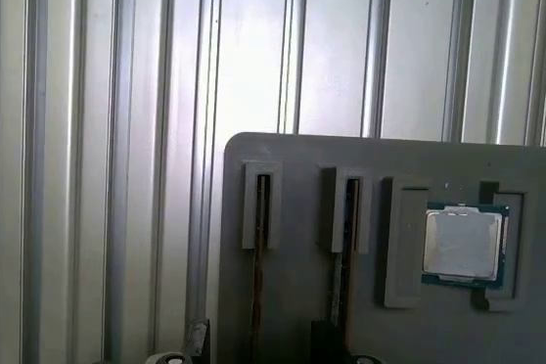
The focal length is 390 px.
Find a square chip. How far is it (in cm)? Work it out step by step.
Pixel: (466, 236)
Endpoints: (462, 286), (467, 204)
Apparent size = √((467 - 462)² + (286 - 204)²) = 82 px
Real size ≈ 3.7 cm
Depth = focal length · real size / apparent size = 390 · 3.7 / 82 = 17.6 cm
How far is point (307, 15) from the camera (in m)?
0.176
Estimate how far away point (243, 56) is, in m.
0.177
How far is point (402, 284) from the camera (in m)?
0.170
